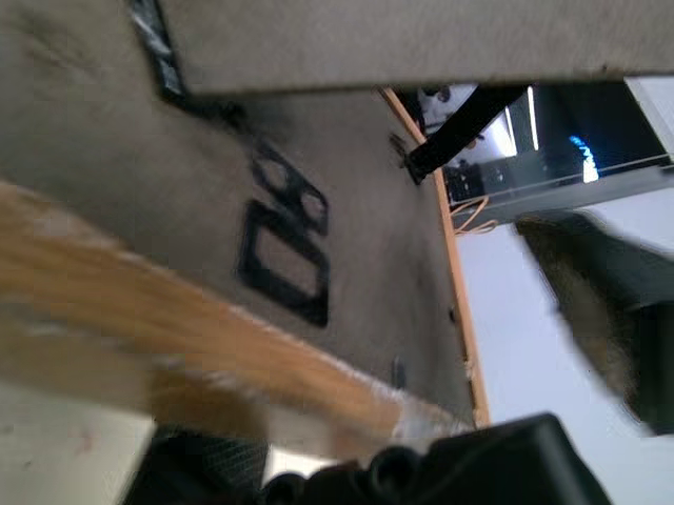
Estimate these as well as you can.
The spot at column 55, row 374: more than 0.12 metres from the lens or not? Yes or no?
No.

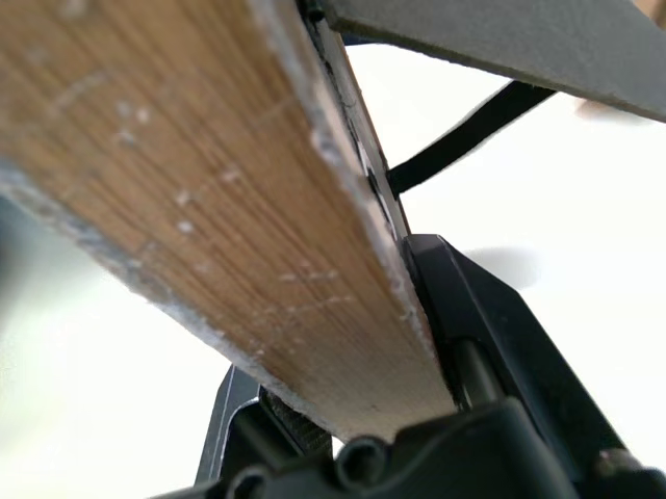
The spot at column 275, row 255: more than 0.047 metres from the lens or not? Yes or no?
Yes.

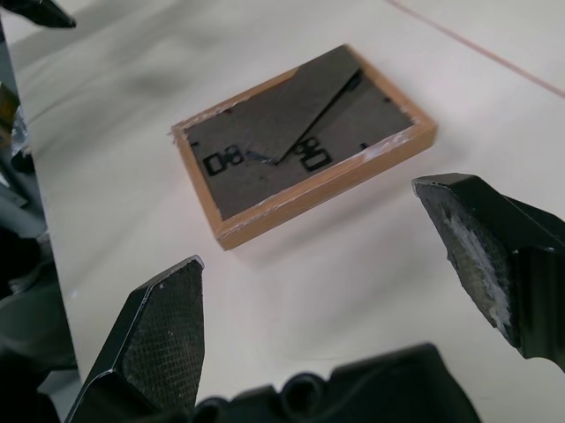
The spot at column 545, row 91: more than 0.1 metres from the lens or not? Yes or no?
Yes.

